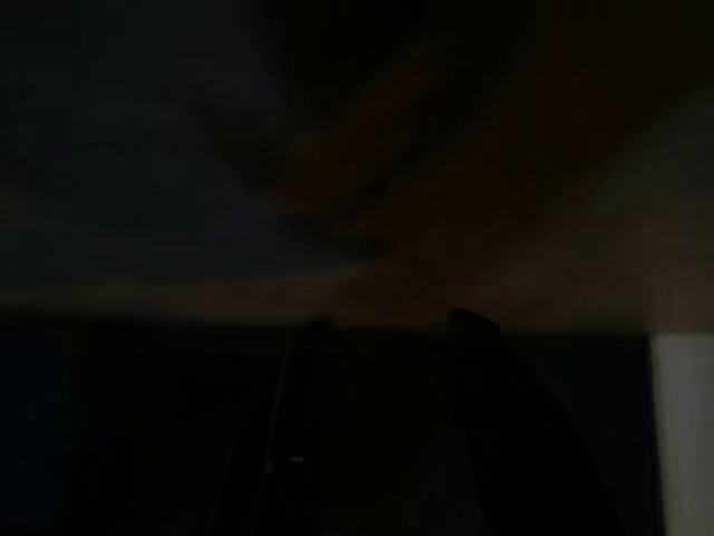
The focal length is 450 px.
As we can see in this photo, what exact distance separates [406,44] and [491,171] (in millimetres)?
36

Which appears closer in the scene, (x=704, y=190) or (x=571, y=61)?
(x=571, y=61)

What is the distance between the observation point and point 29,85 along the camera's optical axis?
0.075 meters

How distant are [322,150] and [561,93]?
0.143 ft

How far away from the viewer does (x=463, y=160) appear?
9.1 cm

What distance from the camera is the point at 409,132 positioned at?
0.283 feet

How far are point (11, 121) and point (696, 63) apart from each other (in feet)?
0.377

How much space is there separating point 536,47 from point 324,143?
0.040 metres

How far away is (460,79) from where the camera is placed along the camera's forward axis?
74 mm

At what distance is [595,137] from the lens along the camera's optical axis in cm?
8.4

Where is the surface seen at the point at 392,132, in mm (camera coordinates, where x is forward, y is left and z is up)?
(85, -7, 25)

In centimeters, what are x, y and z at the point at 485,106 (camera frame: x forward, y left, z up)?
(7.8, -2.2, 2.7)

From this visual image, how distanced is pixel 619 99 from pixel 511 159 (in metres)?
0.021

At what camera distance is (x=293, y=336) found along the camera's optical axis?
9.1cm

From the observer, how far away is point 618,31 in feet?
0.206

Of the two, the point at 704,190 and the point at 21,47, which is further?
the point at 704,190

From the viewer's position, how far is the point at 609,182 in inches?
3.78

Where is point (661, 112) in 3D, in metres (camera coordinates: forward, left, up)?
(0.077, -0.052, 0.026)

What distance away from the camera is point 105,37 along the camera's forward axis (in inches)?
2.61
